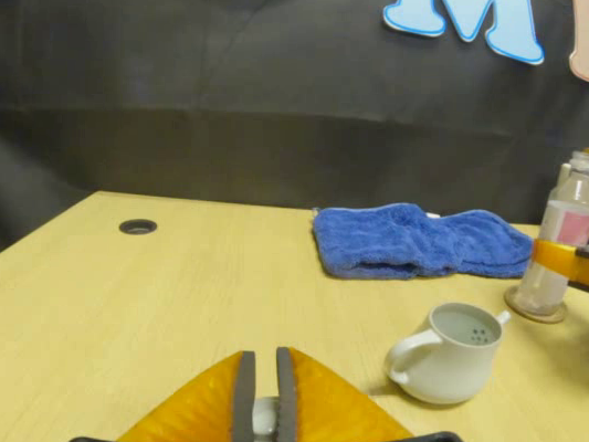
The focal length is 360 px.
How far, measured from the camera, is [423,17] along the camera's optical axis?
0.524 metres

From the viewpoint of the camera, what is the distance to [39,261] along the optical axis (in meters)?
0.347

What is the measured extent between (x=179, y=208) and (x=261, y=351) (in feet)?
1.302

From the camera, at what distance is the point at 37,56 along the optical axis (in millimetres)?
451

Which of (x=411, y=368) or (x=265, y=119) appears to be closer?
(x=411, y=368)

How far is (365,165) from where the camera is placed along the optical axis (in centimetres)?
63.4

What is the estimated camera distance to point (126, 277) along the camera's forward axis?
360 millimetres

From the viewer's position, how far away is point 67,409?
0.173 m

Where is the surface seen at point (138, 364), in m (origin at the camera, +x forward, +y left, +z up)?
(0.239, 0.119, -0.131)

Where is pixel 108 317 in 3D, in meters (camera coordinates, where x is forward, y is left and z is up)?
(0.285, 0.169, -0.105)

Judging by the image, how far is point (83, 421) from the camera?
0.169m

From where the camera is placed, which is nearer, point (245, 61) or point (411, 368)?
point (411, 368)

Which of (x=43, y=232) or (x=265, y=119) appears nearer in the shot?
(x=43, y=232)

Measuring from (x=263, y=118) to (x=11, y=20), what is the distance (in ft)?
1.815

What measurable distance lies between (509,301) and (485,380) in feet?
0.689

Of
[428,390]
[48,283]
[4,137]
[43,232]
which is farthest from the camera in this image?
[4,137]

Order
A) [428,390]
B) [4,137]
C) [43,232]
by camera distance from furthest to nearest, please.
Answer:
[4,137], [43,232], [428,390]

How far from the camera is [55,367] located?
20.6 cm

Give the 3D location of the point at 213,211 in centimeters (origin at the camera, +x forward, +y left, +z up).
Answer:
(61.2, 14.2, 1.8)

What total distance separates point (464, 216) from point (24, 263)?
679 millimetres

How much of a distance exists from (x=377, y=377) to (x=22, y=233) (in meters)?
0.745

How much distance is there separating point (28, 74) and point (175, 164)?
360mm

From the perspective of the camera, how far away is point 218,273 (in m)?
0.409
